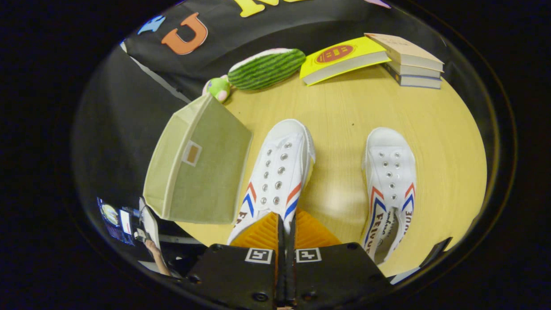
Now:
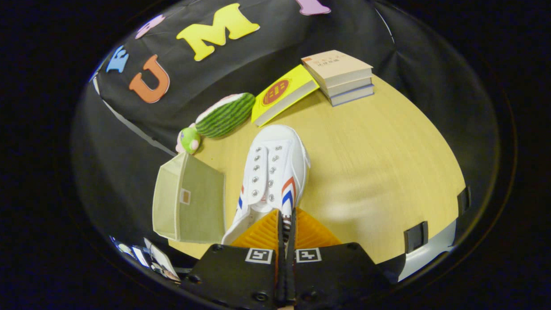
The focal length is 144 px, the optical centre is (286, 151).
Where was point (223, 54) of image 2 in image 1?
[274, 13]
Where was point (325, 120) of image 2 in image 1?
[390, 96]
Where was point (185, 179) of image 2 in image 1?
[198, 130]
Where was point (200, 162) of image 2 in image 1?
[225, 111]
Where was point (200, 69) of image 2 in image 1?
[245, 24]
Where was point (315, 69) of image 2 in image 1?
[385, 43]
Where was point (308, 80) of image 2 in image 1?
[378, 50]
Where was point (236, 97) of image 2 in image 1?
[285, 50]
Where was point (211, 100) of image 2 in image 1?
[252, 54]
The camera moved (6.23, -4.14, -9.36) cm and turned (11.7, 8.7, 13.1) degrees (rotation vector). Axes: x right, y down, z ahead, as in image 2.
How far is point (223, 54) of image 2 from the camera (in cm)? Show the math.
Same point in image 1: (274, 13)
Lens distortion: too large to triangulate
Depth by eye ≈ 48.5 cm
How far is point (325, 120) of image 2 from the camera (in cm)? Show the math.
Same point in image 1: (390, 96)
Lens distortion: too large to triangulate
Depth by eye ≈ 43.3 cm
